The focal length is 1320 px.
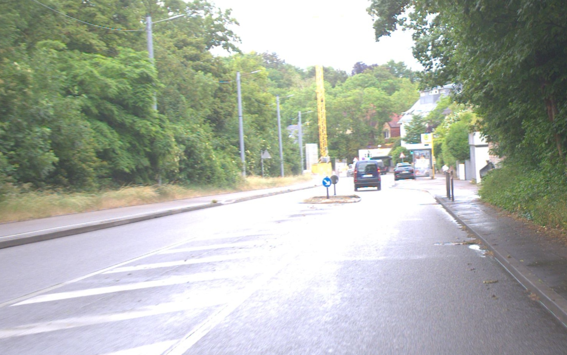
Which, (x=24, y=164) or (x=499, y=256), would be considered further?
(x=24, y=164)

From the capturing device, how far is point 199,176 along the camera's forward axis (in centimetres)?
7479

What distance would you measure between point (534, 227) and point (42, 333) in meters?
17.1

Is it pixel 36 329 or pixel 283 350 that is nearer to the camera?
pixel 283 350

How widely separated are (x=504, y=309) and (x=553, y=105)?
1605 centimetres

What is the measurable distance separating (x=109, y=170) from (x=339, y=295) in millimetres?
39798

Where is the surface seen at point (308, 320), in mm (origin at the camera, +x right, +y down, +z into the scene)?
(241, 1391, 12962)

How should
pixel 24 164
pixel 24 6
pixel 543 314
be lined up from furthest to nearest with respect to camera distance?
pixel 24 6 > pixel 24 164 > pixel 543 314

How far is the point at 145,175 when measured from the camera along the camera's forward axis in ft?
191

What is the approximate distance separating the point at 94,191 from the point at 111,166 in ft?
21.2

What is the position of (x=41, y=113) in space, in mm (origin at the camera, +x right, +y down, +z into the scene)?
(-8199, -2156, 45039)

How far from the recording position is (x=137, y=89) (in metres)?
58.4

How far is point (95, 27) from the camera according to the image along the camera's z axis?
231 feet

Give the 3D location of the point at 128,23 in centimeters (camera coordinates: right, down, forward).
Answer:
(-856, -843, 7336)

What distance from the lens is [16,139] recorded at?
43103 mm

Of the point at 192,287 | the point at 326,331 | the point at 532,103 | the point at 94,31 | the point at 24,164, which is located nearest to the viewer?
the point at 326,331

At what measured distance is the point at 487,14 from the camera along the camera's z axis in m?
22.1

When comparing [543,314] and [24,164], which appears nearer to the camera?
[543,314]

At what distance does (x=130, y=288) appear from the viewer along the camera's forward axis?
54.0 feet

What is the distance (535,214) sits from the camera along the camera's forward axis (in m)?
30.3

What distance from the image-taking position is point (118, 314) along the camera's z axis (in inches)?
541

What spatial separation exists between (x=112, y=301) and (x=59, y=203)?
86.6ft

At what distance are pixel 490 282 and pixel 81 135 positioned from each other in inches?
1247
